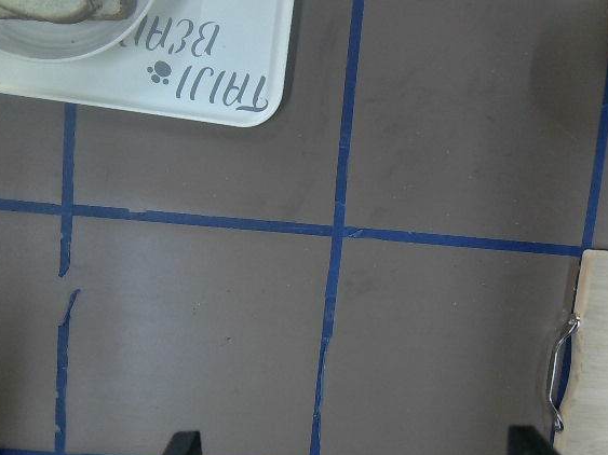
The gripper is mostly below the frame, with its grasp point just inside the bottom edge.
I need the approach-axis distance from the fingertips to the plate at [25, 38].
~11.4 inches
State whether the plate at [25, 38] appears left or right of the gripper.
Left
